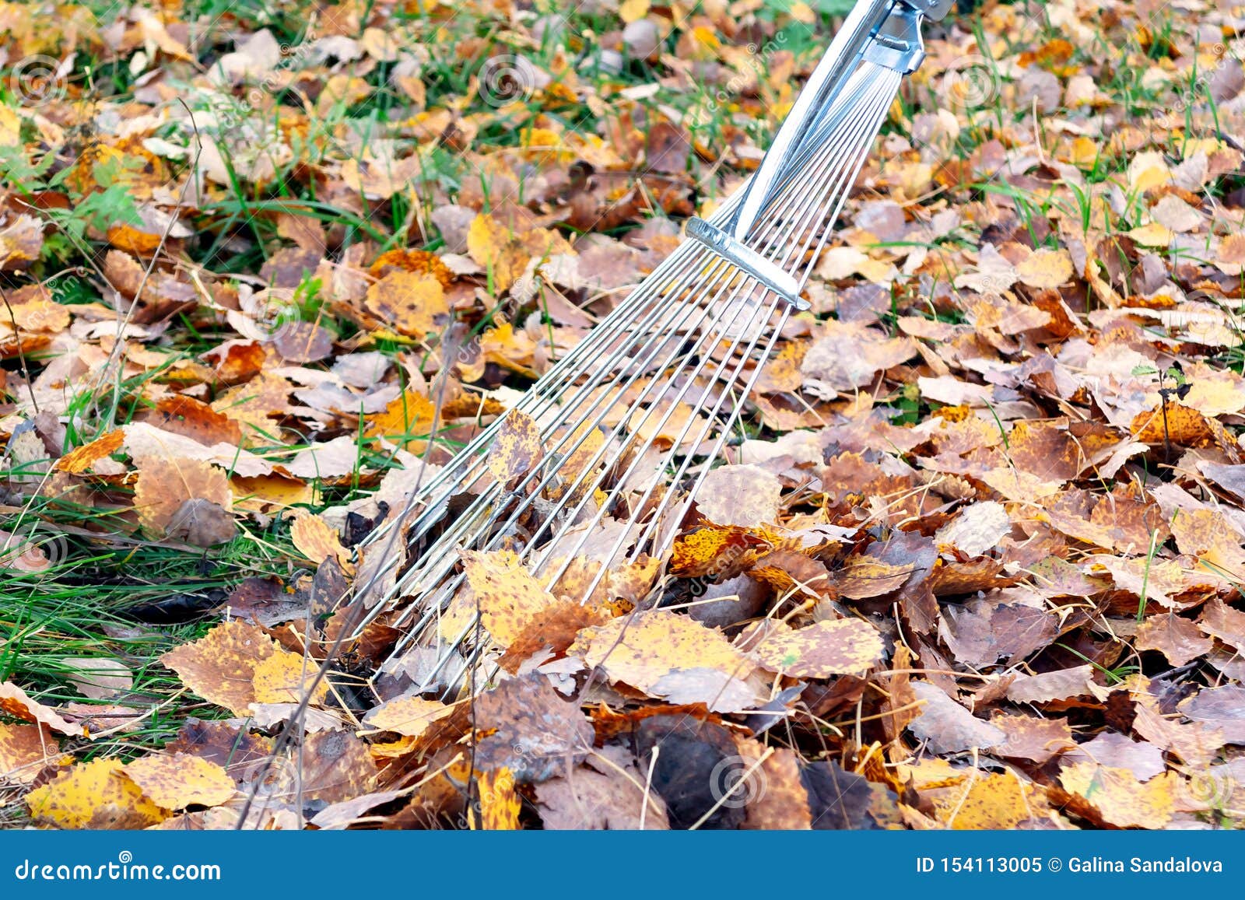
Width-wise, the curled dry leaf @ (224, 663) comes in at 63 mm.
The longest visible dimension of the yellow leaf @ (657, 647) is 82 mm.
The Euclidean distance from the yellow leaf @ (657, 647) to the curled dry leaf @ (224, 663) measures 238 mm.
The z-distance from the camera to the metal clamp on rake @ (747, 261) is 948 mm.
